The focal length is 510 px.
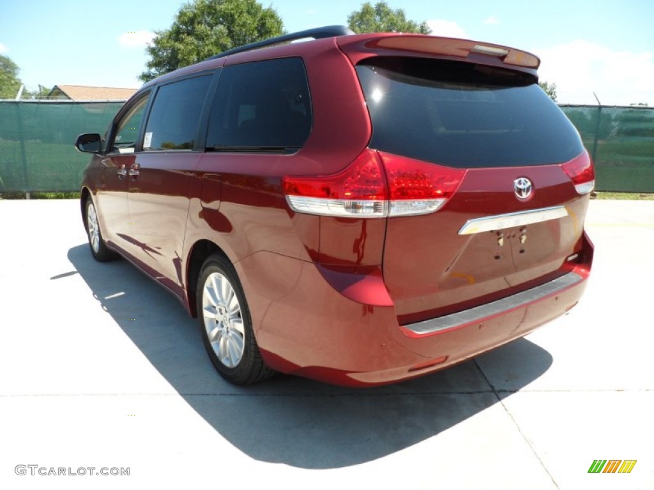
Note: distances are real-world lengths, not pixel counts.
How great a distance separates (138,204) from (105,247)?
5.83 ft

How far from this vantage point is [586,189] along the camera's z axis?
273cm

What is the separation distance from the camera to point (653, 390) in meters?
2.90

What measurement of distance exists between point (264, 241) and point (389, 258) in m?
0.61

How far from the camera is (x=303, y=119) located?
2346 mm

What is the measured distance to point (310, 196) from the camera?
6.91ft

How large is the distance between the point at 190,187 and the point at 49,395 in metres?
1.42

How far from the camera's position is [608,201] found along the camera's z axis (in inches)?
424

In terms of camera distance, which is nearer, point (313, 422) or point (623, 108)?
point (313, 422)

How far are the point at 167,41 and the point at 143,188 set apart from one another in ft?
105

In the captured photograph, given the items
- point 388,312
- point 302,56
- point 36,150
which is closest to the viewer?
point 388,312

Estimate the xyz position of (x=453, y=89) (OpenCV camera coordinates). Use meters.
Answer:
(0.59, -0.73, 2.37)

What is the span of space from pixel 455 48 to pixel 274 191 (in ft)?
3.46

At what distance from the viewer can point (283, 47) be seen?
264 centimetres

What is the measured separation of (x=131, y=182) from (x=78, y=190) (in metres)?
8.16

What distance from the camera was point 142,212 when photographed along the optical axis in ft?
12.7

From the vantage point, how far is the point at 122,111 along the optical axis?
187 inches

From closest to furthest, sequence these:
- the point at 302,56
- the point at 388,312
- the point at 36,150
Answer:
the point at 388,312 < the point at 302,56 < the point at 36,150

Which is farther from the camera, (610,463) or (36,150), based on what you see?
(36,150)

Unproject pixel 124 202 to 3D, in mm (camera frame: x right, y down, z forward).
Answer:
(-1697, -357, 4266)

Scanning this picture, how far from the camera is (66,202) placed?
1064cm

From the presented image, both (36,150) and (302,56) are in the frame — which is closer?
(302,56)

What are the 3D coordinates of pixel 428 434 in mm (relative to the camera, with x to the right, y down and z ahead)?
(504, 938, 2516)
